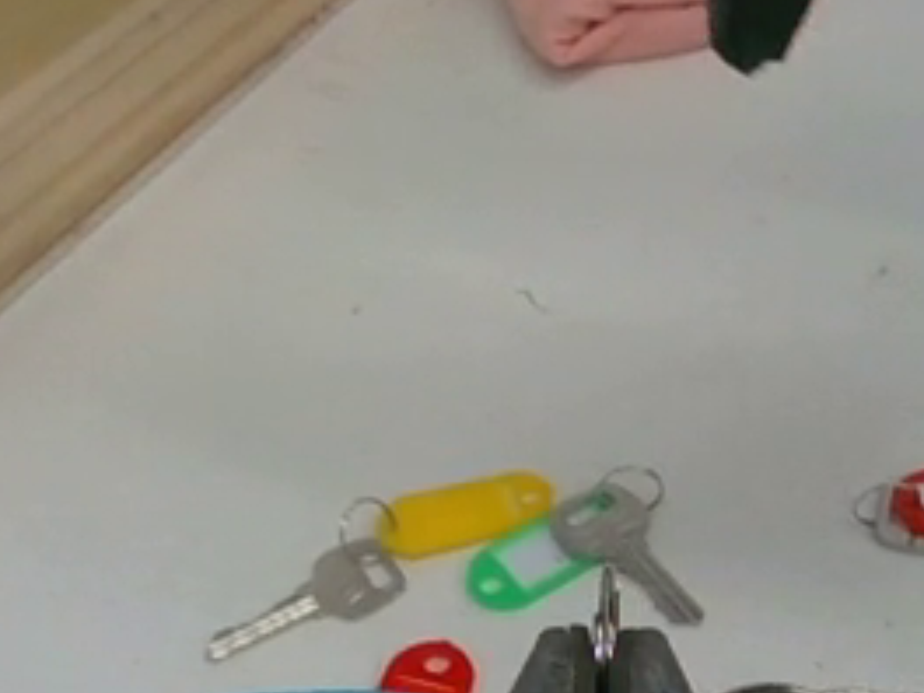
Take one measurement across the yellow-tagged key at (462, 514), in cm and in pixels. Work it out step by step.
Actual size ≈ 4.8 cm
Endpoints: (378, 534), (552, 493)
Size in pixels = sqrt((552 - 378)^2 + (534 - 493)^2) = 179 px
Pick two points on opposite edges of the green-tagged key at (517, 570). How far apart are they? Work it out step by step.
Actual size ≈ 2.5 cm
Endpoints: (471, 594), (559, 550)
Size in pixels = sqrt((559 - 471)^2 + (594 - 550)^2) = 98 px
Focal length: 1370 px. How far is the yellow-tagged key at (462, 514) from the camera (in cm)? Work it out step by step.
Depth = focal length * actual size / size in pixels = 1370 * 4.8 / 179 = 36.7 cm
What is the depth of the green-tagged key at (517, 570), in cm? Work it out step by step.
Depth = focal length * actual size / size in pixels = 1370 * 2.5 / 98 = 34.9 cm
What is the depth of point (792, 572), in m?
0.346
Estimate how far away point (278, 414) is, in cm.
40.9
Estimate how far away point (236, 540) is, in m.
0.373
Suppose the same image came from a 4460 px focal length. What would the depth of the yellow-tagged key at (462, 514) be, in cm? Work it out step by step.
Depth = focal length * actual size / size in pixels = 4460 * 4.8 / 179 = 119.6 cm
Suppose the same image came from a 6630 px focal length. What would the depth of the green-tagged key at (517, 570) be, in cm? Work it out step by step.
Depth = focal length * actual size / size in pixels = 6630 * 2.5 / 98 = 169.1 cm
